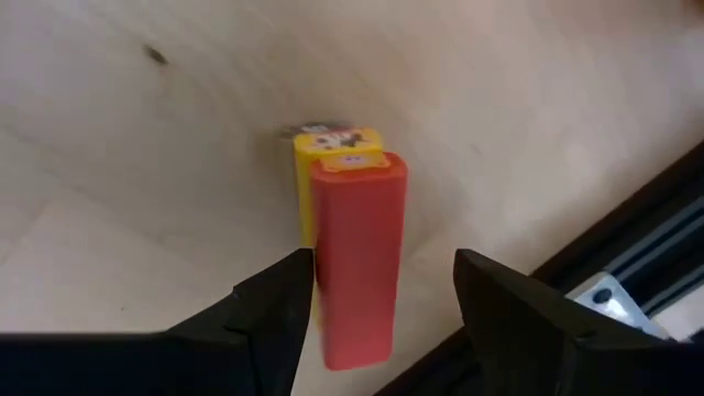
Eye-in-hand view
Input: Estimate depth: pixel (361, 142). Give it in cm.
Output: 10.7 centimeters.
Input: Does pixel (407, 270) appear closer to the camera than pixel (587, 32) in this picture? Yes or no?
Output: No.
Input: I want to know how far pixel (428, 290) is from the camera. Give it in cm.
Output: 17.8 centimeters.
